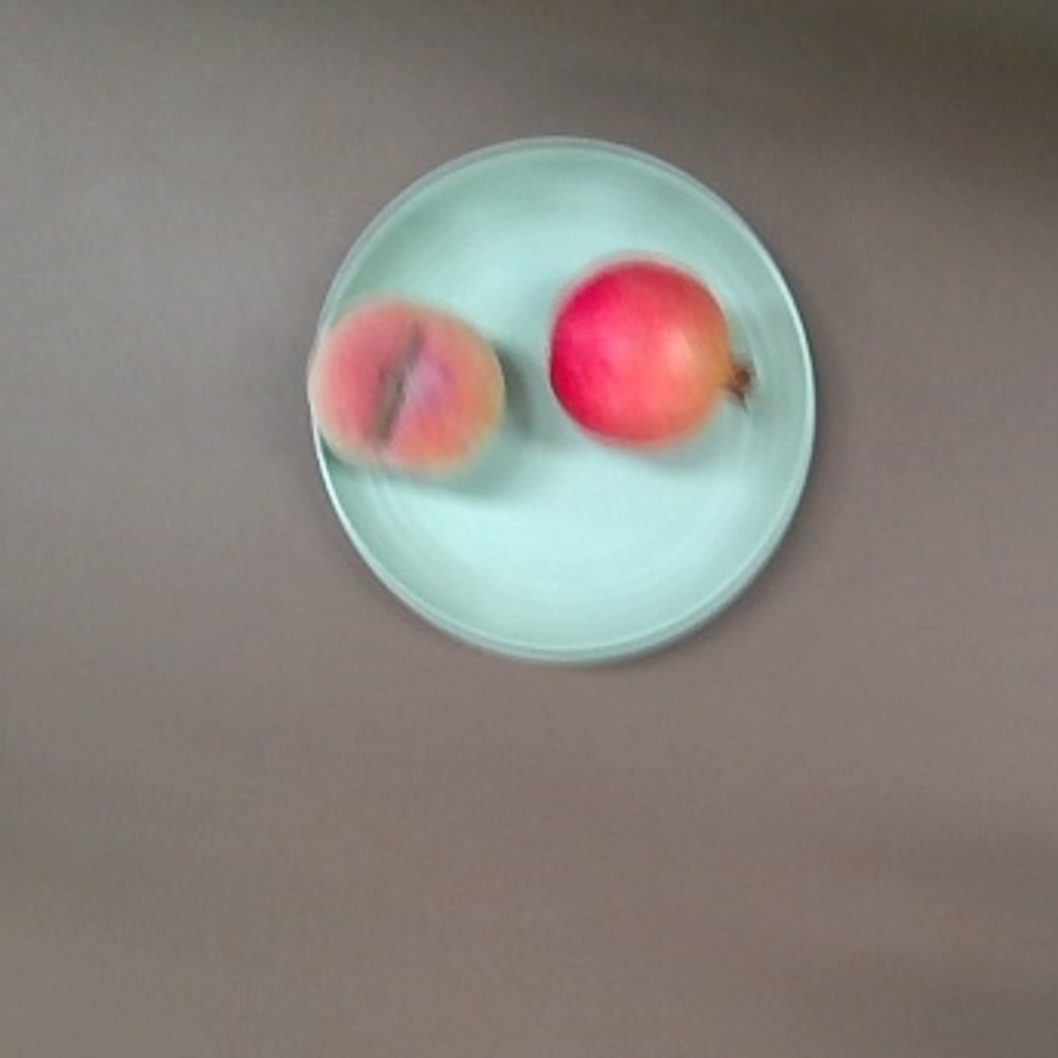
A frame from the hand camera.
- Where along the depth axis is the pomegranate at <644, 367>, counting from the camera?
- 476 millimetres.
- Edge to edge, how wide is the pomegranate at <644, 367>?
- 77 millimetres.
